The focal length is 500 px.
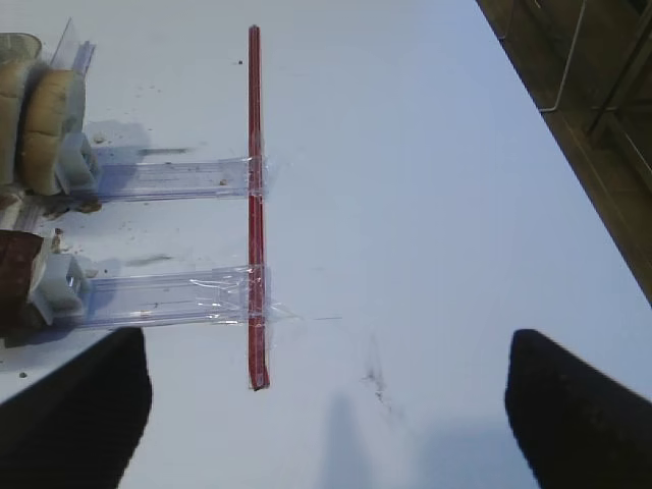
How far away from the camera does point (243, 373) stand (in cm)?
30.6

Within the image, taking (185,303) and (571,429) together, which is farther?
(185,303)

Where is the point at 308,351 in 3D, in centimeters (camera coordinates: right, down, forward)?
(-1.3, 7.8, 31.6)

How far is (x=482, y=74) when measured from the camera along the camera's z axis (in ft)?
1.685

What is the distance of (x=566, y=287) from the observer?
35.5 centimetres

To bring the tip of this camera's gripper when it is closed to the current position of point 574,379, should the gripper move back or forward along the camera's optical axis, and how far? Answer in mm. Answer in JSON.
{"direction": "back", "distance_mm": 28}

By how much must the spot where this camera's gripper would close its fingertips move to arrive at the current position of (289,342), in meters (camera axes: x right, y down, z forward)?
(-0.025, 0.040, 0.200)

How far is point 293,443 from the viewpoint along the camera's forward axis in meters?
0.282

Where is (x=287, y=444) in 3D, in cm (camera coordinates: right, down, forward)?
(-2.3, 12.1, 28.1)

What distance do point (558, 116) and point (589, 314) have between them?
5.078 ft

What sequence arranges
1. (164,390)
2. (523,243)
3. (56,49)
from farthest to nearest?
1. (56,49)
2. (523,243)
3. (164,390)

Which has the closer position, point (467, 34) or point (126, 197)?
point (126, 197)

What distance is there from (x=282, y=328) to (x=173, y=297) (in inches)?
3.03

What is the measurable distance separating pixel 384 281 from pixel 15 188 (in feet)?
0.849

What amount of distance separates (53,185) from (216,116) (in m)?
0.157

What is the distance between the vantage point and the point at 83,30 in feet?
1.724

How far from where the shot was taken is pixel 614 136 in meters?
1.632

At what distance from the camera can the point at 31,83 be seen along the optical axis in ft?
1.062

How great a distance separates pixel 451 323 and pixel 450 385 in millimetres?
43

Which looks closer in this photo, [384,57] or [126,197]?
[126,197]

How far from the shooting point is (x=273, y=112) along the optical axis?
0.460 m

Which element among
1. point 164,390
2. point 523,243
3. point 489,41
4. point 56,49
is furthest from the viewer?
point 489,41

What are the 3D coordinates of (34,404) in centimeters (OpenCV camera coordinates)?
(-4.9, 2.9, 8.3)

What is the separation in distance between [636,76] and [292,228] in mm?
1558

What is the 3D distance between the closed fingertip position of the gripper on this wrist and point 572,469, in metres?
0.054

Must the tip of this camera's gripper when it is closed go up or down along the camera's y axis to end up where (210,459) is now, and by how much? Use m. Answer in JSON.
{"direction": "down", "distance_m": 0.093}

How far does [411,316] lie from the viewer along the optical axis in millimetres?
335
